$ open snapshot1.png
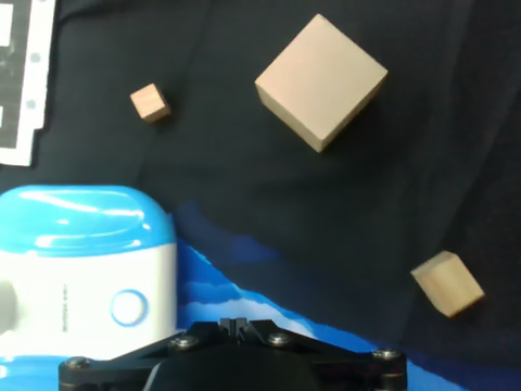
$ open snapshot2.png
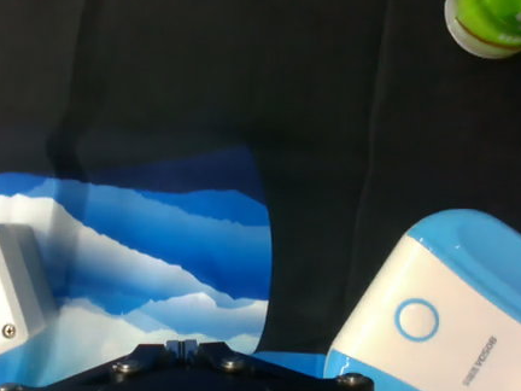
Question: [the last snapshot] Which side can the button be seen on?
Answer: Right

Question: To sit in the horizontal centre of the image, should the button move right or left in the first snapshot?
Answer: Right

